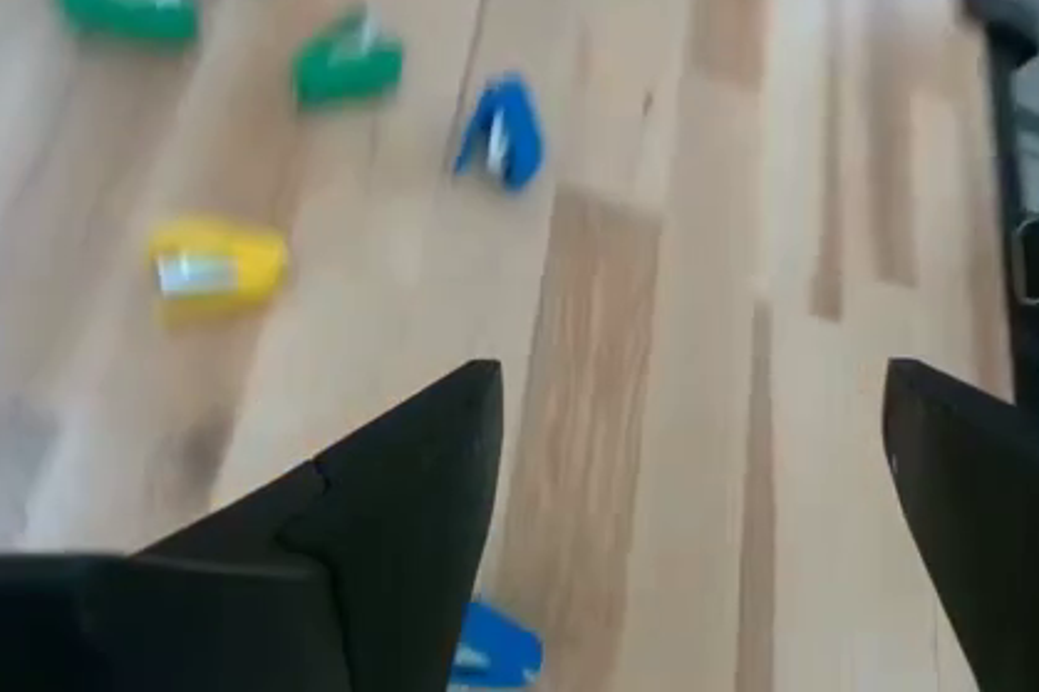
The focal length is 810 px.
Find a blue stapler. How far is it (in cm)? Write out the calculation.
Position in the image: (502, 130)
Endpoints: (494, 174), (524, 82)
Size in the image = √((524 − 494)² + (174 − 82)²) = 97 px
Physical size ≈ 3.7 cm
Distance = focal length × physical size / size in the image = 810 × 3.7 / 97 = 30.9 cm
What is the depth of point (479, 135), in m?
0.29
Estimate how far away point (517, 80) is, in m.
0.30
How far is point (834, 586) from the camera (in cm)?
30.3
